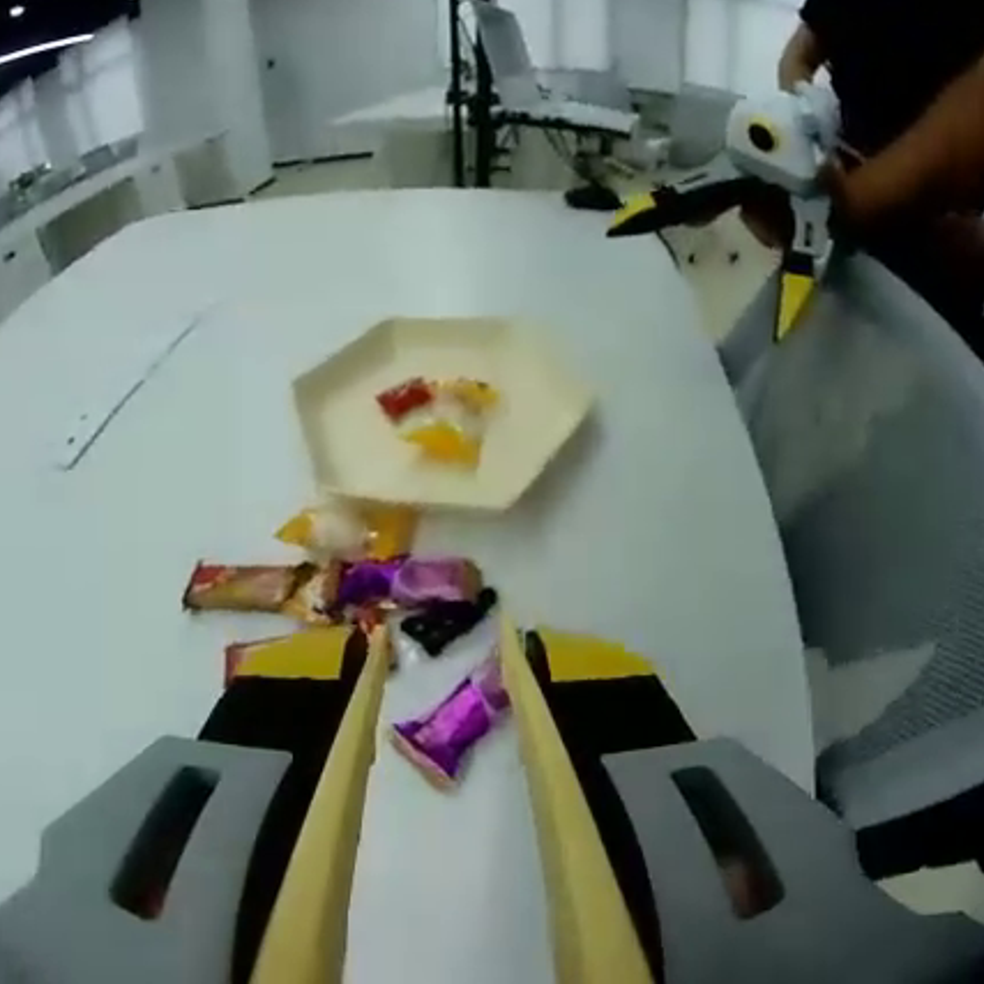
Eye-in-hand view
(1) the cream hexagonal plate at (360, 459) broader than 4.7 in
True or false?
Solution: true
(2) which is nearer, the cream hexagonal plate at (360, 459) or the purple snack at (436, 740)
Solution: the purple snack
